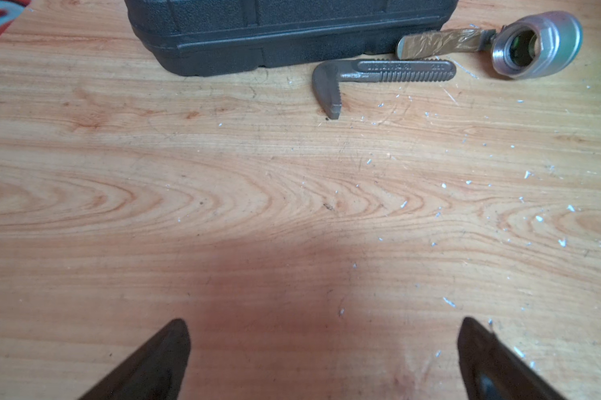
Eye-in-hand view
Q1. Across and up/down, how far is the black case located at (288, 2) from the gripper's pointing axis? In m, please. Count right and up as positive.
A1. (-0.021, 0.106)

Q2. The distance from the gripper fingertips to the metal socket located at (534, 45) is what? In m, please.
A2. 0.259

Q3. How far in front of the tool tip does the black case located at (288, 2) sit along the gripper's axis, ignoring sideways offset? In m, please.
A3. 0.152

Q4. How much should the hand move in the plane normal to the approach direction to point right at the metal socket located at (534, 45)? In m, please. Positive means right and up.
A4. (0.173, 0.081)

